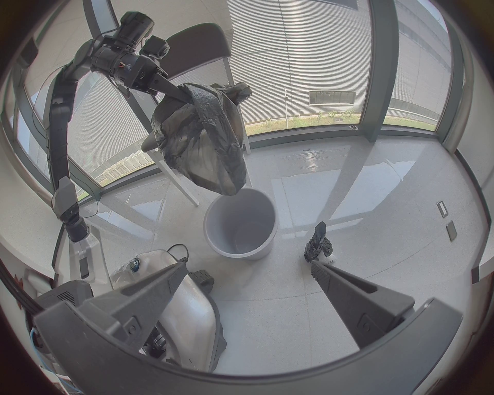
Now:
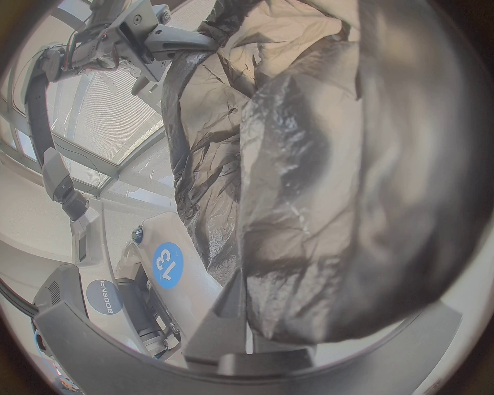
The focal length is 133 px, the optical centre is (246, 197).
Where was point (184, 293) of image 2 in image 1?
[171, 311]
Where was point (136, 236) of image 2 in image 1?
[133, 266]
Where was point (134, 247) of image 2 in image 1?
[128, 274]
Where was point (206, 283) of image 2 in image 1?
[188, 305]
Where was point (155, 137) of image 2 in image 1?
[144, 173]
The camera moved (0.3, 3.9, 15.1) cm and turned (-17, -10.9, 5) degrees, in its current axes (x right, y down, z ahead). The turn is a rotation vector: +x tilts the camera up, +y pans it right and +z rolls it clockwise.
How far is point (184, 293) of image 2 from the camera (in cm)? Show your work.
Same point in image 1: (171, 311)
Lens distortion: too large to triangulate
Depth by eye ≈ 19.9 cm
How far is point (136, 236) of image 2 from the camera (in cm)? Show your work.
Same point in image 1: (133, 266)
Lens distortion: too large to triangulate
Depth by eye ≈ 27.2 cm
